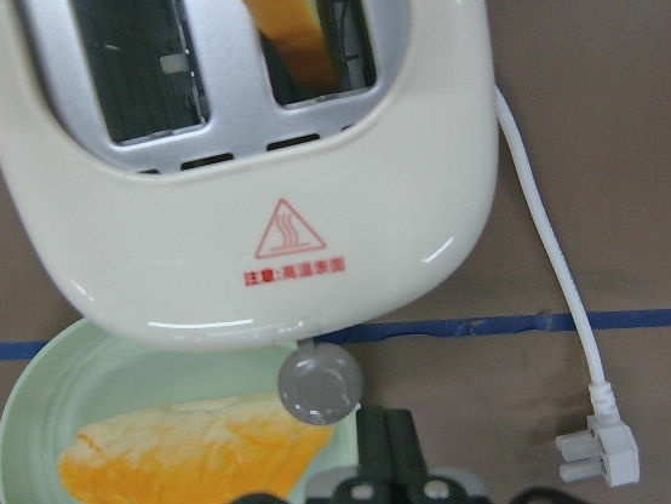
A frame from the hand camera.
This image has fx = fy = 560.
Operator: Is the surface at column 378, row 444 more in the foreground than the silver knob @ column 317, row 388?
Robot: Yes
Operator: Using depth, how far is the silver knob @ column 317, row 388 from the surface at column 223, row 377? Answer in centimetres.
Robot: Approx. 15.5 cm
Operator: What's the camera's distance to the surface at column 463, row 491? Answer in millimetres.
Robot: Approx. 115 mm
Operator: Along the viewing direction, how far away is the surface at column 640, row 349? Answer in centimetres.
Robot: Approx. 30.6 cm
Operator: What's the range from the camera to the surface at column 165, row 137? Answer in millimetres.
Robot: Approx. 142 mm
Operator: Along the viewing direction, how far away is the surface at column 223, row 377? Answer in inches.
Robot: Approx. 11.9 in
